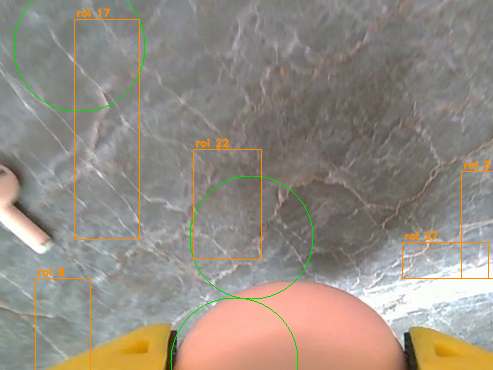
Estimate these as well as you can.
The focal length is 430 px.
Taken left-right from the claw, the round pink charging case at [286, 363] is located 2 millimetres to the left.
